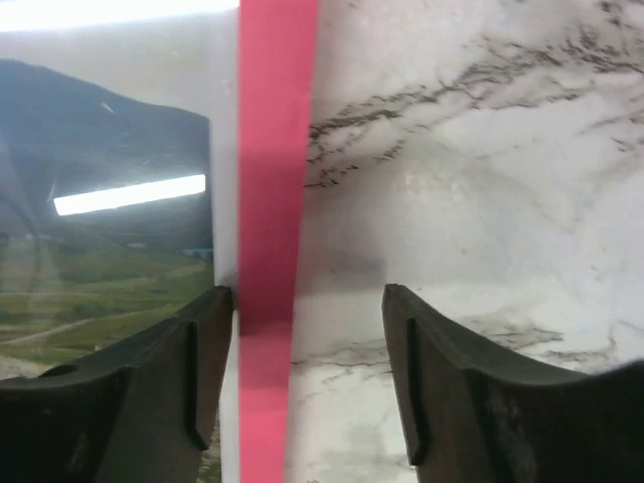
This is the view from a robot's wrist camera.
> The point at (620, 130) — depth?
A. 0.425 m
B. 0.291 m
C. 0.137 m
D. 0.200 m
C. 0.137 m
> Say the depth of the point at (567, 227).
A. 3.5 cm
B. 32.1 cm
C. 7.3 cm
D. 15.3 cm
D. 15.3 cm
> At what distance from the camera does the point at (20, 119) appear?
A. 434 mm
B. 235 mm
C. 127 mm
C. 127 mm
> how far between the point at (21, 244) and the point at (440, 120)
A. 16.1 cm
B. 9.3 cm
A. 16.1 cm
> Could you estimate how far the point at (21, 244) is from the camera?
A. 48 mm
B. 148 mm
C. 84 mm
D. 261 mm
B. 148 mm
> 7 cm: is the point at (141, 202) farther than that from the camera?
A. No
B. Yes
B. Yes
